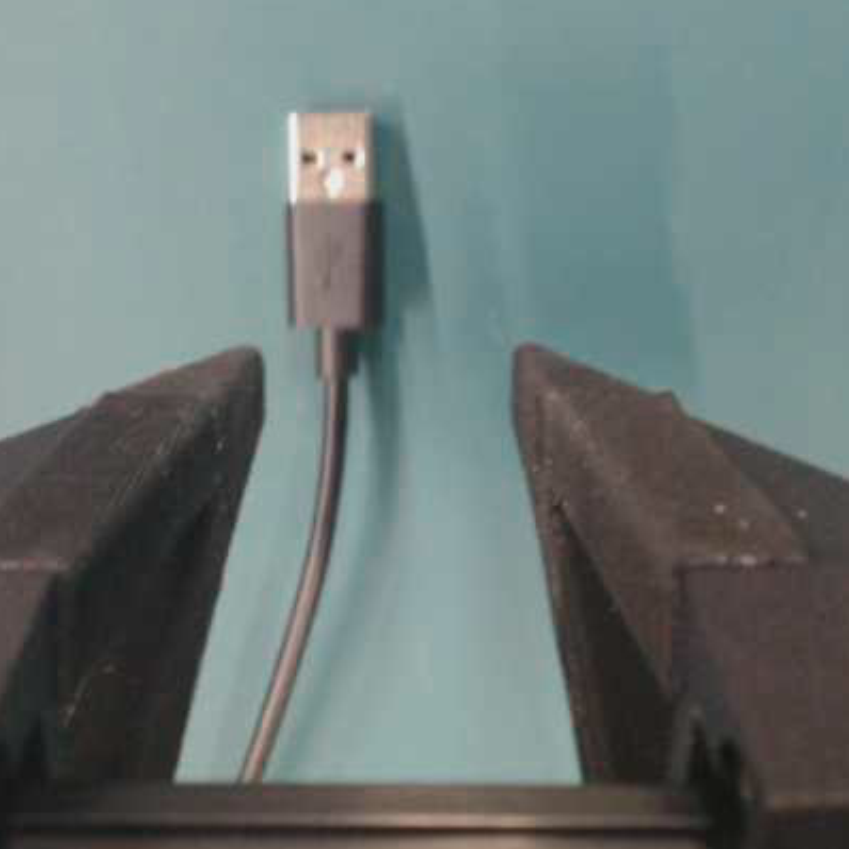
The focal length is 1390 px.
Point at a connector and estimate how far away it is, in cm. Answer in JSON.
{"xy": [335, 207], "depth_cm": 20.4}
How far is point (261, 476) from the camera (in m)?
0.215
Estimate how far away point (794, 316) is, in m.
0.205
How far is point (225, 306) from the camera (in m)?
0.213
